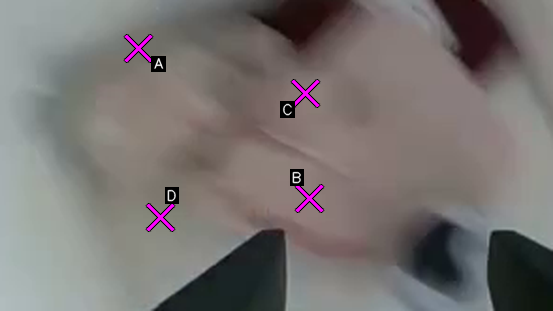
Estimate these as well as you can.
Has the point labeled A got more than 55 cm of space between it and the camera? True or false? false
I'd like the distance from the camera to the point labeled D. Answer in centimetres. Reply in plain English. Along the camera's viewing axis, the point labeled D is 32.3 cm out.
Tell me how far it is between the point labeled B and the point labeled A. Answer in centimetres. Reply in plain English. Straight-line distance, the point labeled B to the point labeled A: 10.7 cm.
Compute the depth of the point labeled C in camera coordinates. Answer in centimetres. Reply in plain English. As far as I can tell, the point labeled C is 28.8 cm from the camera.
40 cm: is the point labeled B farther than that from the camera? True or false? false
